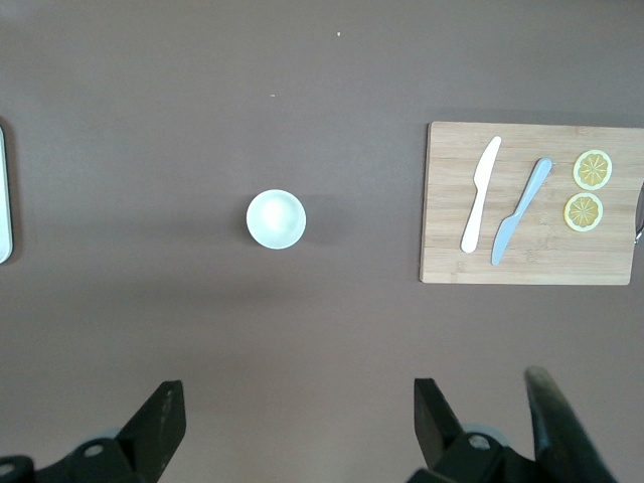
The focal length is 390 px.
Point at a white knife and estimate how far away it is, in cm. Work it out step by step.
Location: (486, 163)
Edges: (465, 252), (491, 140)
Span in the image = sqrt((491 - 465)^2 + (252 - 140)^2) = 115 px
True span ≈ 16.6 cm
Depth = focal length * true span / span in the image = 390 * 16.6 / 115 = 56.3 cm
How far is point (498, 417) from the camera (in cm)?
63.2
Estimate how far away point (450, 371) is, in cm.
61.9
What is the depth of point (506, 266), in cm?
58.9
